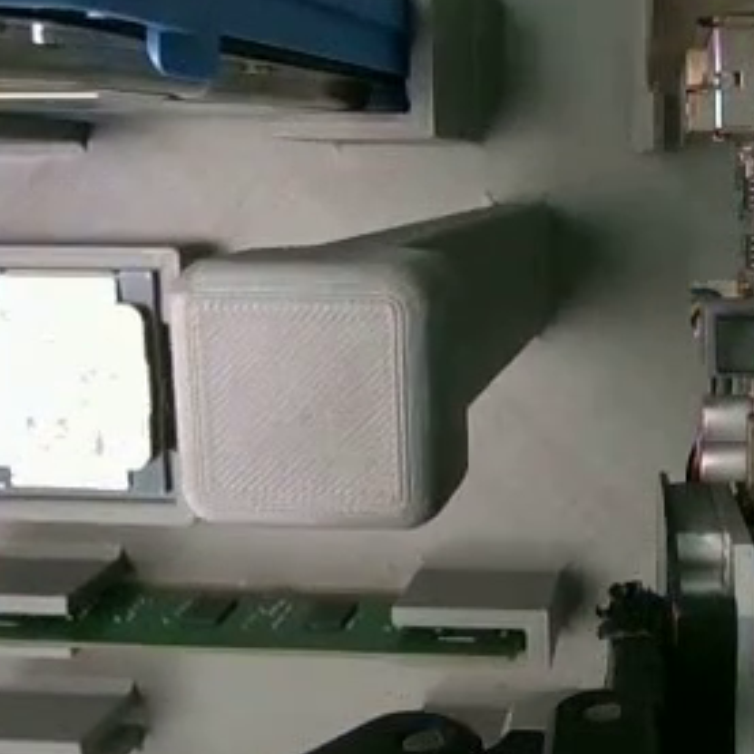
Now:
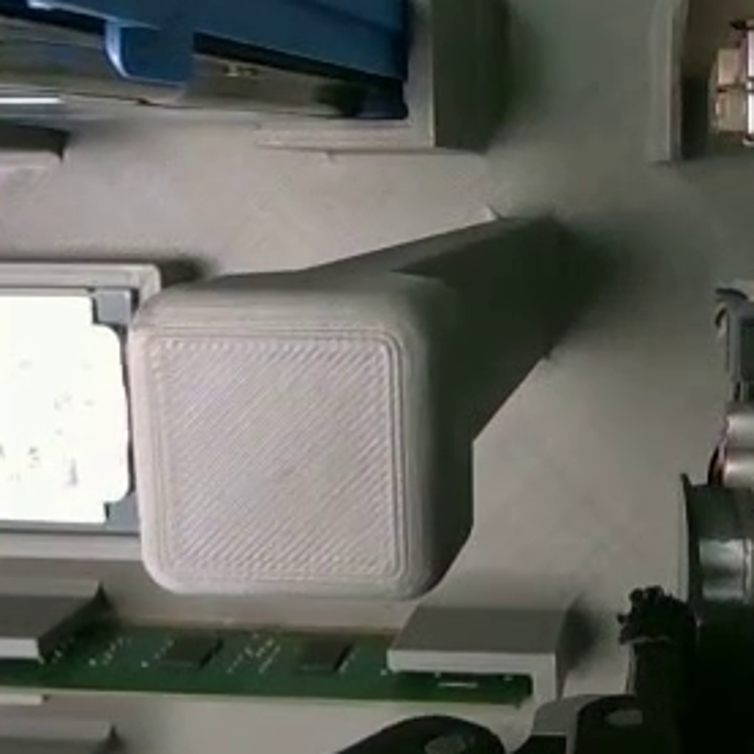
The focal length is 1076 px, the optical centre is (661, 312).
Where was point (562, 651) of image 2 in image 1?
[554, 610]
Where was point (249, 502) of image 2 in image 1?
[274, 430]
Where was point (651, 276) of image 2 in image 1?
[633, 257]
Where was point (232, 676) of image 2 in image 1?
[247, 632]
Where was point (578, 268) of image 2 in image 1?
[565, 250]
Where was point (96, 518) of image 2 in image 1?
[120, 485]
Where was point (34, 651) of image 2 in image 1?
[63, 609]
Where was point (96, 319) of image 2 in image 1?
[120, 299]
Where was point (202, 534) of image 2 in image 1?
[233, 471]
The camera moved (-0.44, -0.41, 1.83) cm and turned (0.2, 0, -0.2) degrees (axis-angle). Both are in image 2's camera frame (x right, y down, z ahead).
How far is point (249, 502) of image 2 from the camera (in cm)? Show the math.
Same point in image 1: (274, 430)
Lens distortion: small
Corrected for the turn = (274, 430) rotated by (-0.2, 0, 0.2) degrees = (273, 432)
Parallax in y = 432 - 502 = -70 px
Pixels from centre = 432 - 312 = 120 px
Depth = (focal length × move down - pixels from centre × move ahead) / parallax = (1076 × (-0.41) - 120 × 1.83) / (-70) = (-441.16 - 219.6) / (-70) = -660.76 / (-70) = 9.4 cm
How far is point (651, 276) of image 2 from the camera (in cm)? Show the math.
Same point in image 1: (633, 257)
Lens distortion: small
Corrected for the turn = (633, 257) rotated by (-0.2, 0, 0.2) degrees = (633, 261)
Parallax in x = 633 - 651 = -18 px
Pixels from centre = 633 - 661 = -28 px
Depth = (focal length × move right - pixels from centre × move ahead) / parallax = (1076 × (-0.44) - (-28) × 1.83) / (-18) = (-473.44 - (-51.24)) / (-18) = -422.2 / (-18) = 23.5 cm
